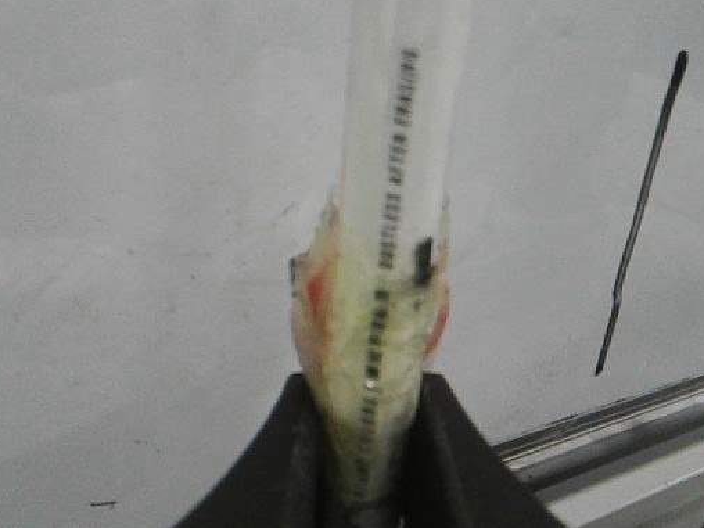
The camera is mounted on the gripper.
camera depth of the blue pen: Blue pen not visible.
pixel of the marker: column 390, row 203
